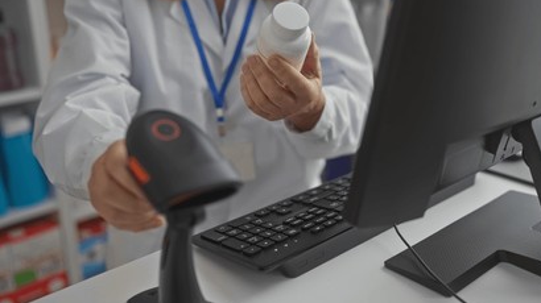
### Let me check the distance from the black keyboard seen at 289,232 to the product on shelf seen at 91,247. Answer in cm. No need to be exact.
146 cm

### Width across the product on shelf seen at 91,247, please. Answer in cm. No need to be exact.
8 cm

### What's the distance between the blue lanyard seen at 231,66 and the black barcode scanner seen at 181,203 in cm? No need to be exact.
64 cm

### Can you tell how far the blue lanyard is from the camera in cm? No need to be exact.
146 cm

